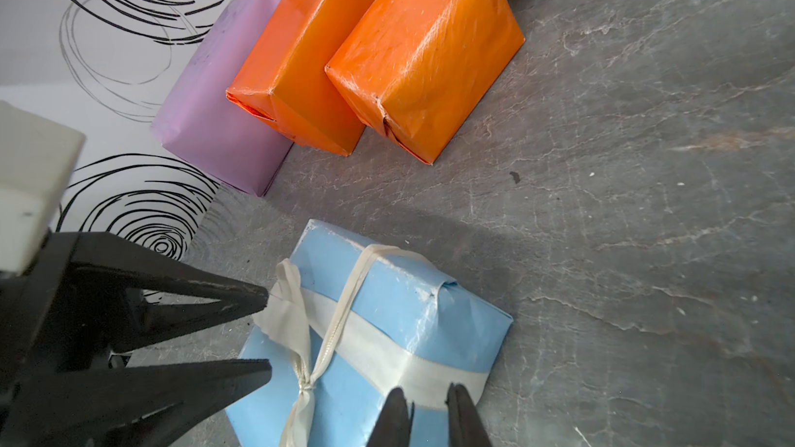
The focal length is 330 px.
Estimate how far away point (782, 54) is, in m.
0.18
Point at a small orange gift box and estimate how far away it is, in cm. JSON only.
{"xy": [434, 41], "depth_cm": 24.6}
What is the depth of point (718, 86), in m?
0.19
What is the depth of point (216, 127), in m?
0.41
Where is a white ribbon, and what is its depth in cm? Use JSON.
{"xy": [297, 308], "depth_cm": 19.0}
